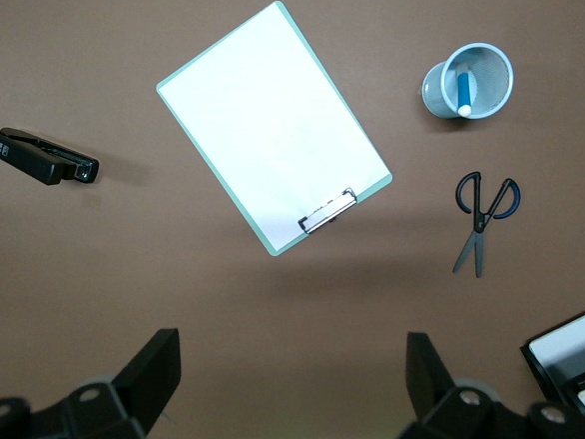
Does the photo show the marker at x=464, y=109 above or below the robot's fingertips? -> Above.
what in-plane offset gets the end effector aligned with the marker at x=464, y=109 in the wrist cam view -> Right by 0.183 metres, up by 0.133 metres.
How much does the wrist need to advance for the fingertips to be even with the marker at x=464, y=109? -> 0.307 metres.
